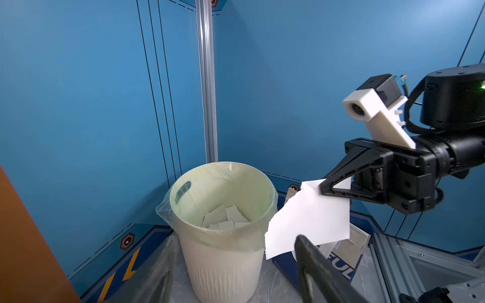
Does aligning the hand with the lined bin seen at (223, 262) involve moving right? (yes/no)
no
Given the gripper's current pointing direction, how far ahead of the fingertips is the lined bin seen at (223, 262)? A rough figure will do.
approximately 6 inches
